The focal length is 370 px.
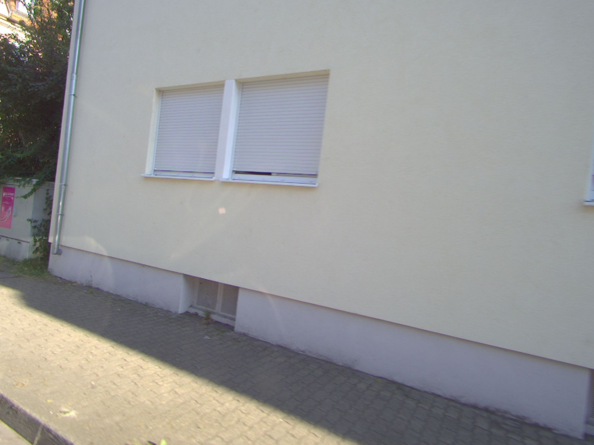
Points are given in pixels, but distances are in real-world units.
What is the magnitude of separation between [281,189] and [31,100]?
6.36 m

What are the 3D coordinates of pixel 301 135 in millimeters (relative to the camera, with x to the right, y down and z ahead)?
(51, -1001, 4425)

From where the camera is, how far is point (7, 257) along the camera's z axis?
763cm

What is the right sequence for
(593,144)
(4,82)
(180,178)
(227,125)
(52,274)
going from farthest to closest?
(4,82), (52,274), (180,178), (227,125), (593,144)

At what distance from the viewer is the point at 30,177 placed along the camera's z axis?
26.2 feet

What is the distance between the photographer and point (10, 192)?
7.71m

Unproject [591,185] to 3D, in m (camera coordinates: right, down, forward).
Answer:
(2.40, -0.29, 2.98)

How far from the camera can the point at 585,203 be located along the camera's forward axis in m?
2.97

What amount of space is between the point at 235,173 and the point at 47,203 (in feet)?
16.3

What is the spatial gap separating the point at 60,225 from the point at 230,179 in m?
3.58

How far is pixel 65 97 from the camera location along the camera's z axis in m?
6.68

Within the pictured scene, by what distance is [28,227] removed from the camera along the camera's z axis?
733cm

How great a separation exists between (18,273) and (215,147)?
4.48 metres

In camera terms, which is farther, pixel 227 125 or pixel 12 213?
pixel 12 213

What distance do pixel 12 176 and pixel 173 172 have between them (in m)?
4.89

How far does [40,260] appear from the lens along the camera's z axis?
6.78 m

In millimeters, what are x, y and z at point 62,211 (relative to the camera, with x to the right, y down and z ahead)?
(-4062, -179, 6361)

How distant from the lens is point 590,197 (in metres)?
2.98

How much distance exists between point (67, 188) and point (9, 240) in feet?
8.24

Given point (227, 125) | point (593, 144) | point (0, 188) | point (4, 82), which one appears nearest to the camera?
point (593, 144)

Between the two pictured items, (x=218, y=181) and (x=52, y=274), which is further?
(x=52, y=274)

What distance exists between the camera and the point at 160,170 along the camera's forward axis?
18.2 ft
